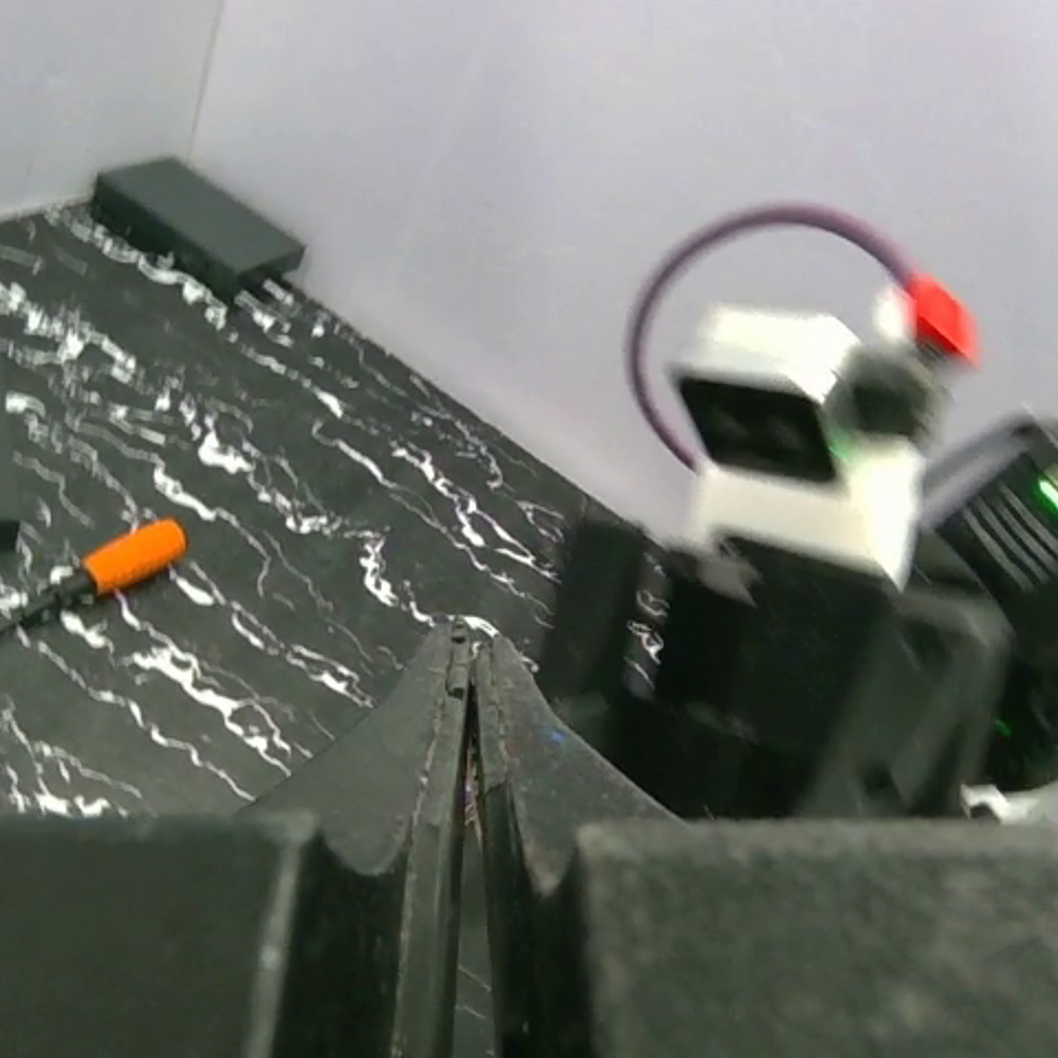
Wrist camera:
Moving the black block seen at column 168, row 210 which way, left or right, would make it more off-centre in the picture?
left
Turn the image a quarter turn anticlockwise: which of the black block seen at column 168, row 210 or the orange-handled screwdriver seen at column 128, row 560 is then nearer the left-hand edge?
the black block
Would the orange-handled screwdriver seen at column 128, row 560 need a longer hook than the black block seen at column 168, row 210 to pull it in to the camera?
no
